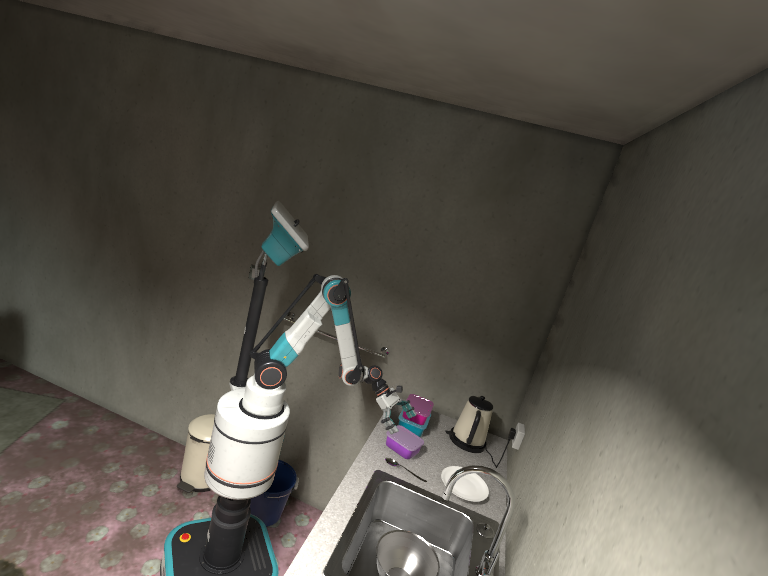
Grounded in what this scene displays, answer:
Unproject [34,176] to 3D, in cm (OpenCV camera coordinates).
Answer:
(-224.9, -71.7, 281.5)

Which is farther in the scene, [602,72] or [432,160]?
[432,160]

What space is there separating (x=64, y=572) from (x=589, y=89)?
9.174 feet

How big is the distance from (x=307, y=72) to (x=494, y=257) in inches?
51.74

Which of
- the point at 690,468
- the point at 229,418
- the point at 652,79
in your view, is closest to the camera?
the point at 690,468

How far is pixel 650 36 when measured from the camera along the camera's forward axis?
826 mm

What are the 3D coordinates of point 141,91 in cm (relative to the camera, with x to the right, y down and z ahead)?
(-137.7, -111.6, 248.5)

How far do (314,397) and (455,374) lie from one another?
837 millimetres

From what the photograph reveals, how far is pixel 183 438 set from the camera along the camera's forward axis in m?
2.864

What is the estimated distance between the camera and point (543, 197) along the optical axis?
2001 millimetres

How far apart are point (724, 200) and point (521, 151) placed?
1268mm

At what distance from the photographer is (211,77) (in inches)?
92.52

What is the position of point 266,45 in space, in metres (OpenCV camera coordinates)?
(-0.508, -1.049, 1.892)

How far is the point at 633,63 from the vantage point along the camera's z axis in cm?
97.6

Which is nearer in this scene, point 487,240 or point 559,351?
point 559,351

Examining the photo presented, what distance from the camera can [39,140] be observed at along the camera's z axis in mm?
2751

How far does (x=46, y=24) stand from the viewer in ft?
8.467

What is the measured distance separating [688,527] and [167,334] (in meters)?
2.788

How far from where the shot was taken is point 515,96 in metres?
1.565

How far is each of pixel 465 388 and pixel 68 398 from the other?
270.3 centimetres

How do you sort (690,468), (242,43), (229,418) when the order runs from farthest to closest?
(242,43) > (229,418) > (690,468)

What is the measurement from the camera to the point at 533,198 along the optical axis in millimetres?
2014

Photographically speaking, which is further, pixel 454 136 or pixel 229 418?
pixel 454 136
